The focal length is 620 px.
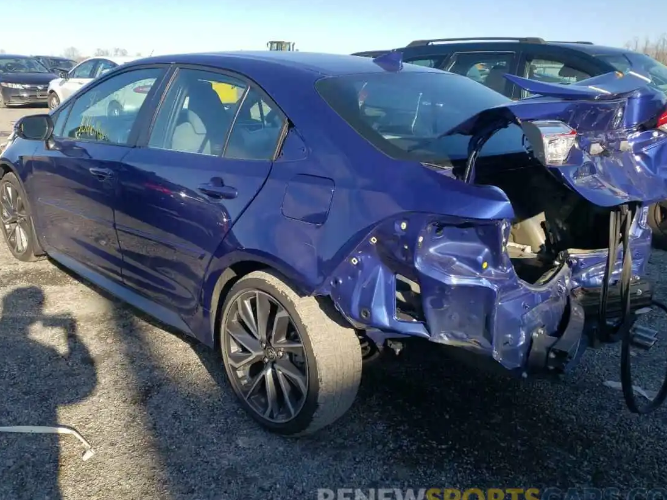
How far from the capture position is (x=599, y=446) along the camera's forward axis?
272 cm

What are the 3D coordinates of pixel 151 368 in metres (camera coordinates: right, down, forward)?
(-0.99, 0.64, 3.35)

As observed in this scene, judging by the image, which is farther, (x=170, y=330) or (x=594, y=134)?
(x=170, y=330)

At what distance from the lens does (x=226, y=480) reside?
249cm

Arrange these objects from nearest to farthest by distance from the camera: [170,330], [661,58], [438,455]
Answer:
[438,455]
[170,330]
[661,58]

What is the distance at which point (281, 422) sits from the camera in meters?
2.74

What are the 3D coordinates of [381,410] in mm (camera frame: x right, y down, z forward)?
(228, 772, 2972)

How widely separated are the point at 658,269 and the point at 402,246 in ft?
12.0

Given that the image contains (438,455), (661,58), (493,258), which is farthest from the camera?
(661,58)

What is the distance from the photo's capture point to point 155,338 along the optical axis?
146 inches

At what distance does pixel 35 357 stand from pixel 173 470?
1372mm

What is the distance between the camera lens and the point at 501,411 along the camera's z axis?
2979 millimetres

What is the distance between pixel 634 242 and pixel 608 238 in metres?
0.18

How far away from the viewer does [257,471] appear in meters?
2.56

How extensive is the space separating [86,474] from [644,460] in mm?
2328

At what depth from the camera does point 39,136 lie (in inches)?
161

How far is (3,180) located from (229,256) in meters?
3.05

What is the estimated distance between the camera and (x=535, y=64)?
588 cm

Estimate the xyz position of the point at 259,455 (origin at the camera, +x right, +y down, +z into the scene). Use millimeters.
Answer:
(-320, 886, 2661)

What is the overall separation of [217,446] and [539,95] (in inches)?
78.0

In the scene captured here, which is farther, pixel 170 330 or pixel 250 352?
pixel 170 330

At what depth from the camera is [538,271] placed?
2867 millimetres

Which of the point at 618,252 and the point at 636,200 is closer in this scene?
the point at 636,200
